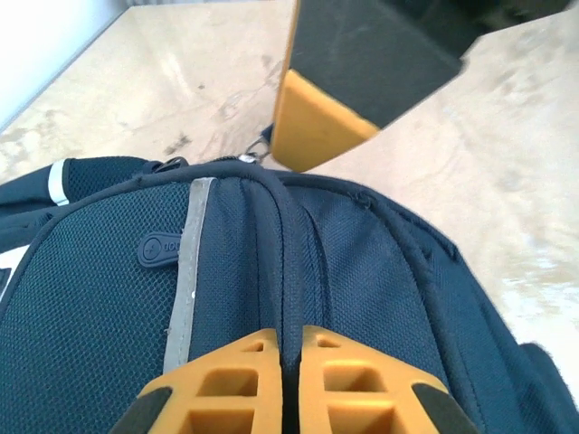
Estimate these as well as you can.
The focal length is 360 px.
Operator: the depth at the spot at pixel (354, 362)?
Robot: About 71 millimetres.
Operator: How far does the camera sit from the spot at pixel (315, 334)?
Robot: I'd estimate 85 millimetres.
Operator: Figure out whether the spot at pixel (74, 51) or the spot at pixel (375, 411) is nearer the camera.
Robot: It's the spot at pixel (375, 411).
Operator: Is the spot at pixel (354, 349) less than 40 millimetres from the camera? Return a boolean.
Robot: False
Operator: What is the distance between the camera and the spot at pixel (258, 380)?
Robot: Estimated at 68 millimetres.
